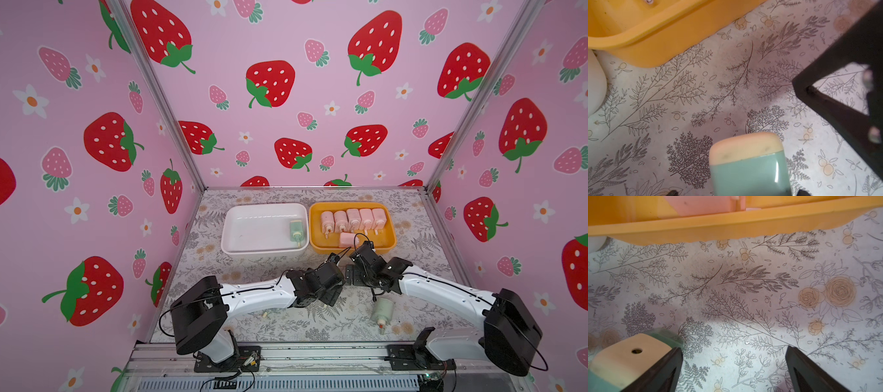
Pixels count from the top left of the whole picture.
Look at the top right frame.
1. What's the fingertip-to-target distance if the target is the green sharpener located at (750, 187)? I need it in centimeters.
1.8 centimeters
